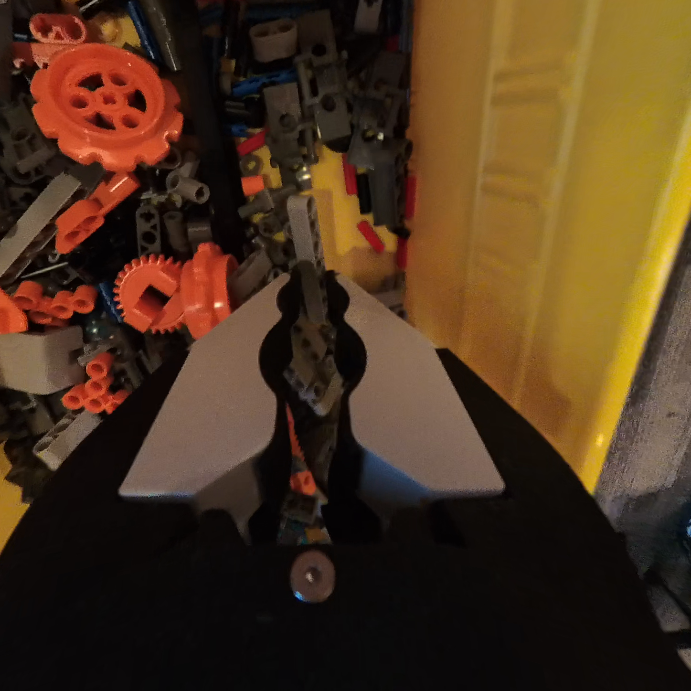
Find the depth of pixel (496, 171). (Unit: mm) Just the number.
106
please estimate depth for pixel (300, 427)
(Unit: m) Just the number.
0.179
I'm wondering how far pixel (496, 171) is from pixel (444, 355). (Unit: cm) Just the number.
5.5
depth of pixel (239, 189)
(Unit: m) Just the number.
0.135
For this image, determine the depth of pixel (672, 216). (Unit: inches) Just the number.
2.8
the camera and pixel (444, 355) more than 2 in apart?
Yes.
